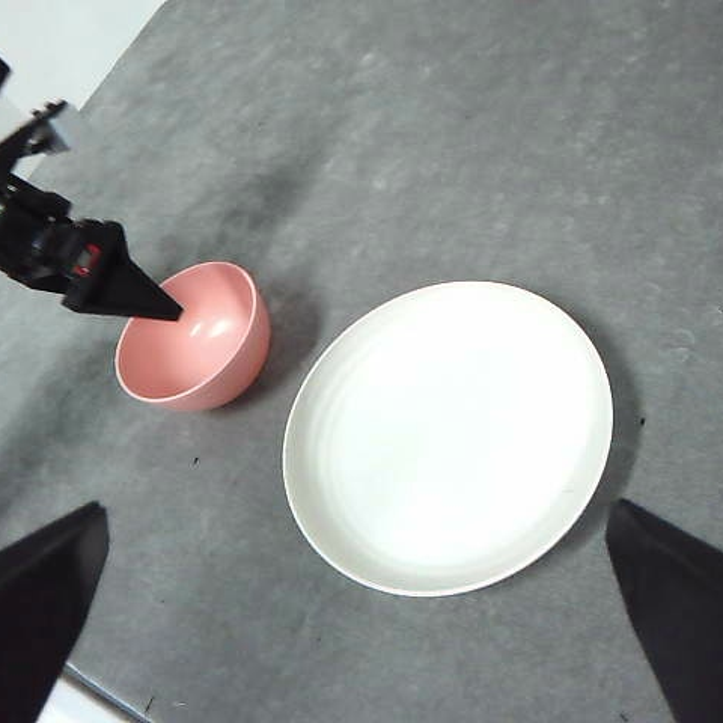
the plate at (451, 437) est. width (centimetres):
19.8
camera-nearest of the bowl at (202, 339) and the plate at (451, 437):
plate
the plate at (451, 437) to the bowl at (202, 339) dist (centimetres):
23.2
